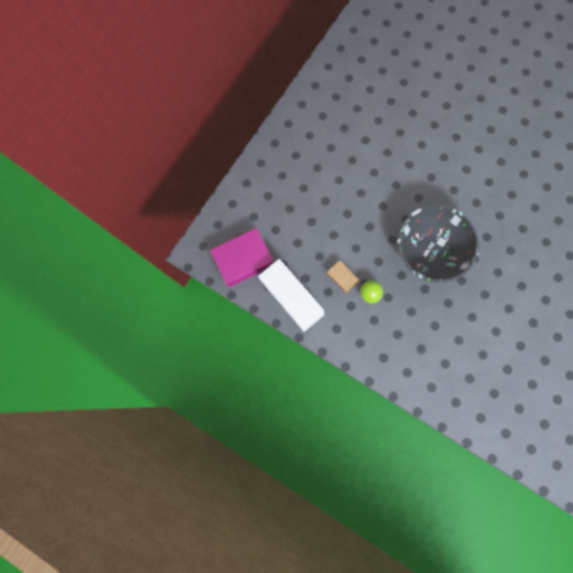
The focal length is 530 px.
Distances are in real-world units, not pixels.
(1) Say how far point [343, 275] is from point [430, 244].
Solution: ~0.189 m
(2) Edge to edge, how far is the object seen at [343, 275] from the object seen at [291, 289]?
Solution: ~0.057 m
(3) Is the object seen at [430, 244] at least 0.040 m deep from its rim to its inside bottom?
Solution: yes
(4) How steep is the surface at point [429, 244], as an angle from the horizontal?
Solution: ~0 degrees
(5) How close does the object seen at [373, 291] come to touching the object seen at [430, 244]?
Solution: ~0.062 m
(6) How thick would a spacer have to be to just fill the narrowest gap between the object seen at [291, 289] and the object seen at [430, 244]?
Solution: ~0.176 m
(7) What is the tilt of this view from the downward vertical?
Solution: ~13 degrees
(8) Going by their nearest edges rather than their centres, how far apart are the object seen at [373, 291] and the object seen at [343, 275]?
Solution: ~0.013 m
